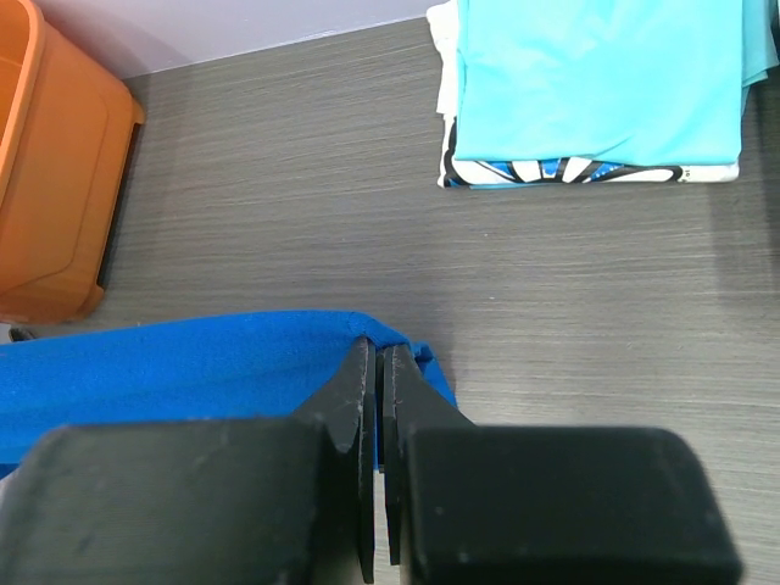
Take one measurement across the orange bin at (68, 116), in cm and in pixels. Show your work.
Real size ≈ 32.8 cm
Opposite edges: (71, 45), (71, 318)
Size in pixels = 318 - 45 = 273 px
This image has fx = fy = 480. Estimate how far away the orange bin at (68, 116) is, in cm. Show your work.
Depth = focal length × real size / size in pixels = 480 × 32.8 / 273 = 57.7 cm
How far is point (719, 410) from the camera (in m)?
0.379
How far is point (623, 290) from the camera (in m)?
0.419
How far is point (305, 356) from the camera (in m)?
0.146
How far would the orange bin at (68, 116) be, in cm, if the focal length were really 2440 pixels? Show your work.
Depth = focal length × real size / size in pixels = 2440 × 32.8 / 273 = 293.2 cm
